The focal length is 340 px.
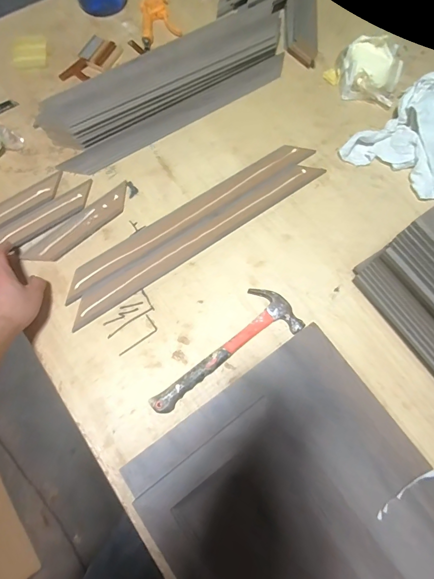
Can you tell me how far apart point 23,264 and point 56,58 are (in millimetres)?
462

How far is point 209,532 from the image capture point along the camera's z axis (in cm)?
45.9

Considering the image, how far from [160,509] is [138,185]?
527 millimetres

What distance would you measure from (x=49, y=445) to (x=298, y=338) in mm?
1138

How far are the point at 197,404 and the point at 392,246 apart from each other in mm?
365

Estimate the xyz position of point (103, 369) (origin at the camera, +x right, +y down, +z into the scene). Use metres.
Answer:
(-0.179, 0.126, 0.531)

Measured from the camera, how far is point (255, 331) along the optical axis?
54.2 cm

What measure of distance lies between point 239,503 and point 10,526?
43.78 inches

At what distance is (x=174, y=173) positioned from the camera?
2.103 feet

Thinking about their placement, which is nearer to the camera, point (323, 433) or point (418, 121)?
point (323, 433)

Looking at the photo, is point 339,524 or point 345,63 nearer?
point 339,524

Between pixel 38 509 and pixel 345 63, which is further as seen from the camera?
pixel 38 509

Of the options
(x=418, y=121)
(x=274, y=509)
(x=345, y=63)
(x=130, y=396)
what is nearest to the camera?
(x=274, y=509)

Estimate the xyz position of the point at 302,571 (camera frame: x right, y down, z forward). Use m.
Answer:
(0.113, 0.371, 0.444)

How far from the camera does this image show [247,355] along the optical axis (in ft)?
1.79

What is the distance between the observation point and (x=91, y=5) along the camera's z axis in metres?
0.75

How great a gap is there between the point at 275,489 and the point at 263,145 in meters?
0.59

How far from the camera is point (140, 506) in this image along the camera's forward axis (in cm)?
46.3

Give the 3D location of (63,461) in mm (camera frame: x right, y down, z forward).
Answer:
(-563, 631, 1240)

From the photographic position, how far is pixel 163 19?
0.76 m

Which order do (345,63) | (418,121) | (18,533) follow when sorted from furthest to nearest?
(18,533)
(345,63)
(418,121)

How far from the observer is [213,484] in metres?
0.47

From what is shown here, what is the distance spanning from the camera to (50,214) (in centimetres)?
59.8
